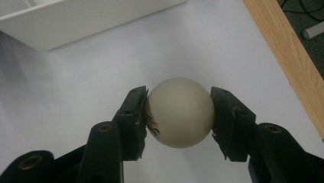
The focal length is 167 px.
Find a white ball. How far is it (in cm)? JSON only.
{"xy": [178, 112], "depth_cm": 8.4}
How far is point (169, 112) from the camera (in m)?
0.09
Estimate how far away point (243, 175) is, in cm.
26.8
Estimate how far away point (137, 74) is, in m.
0.27
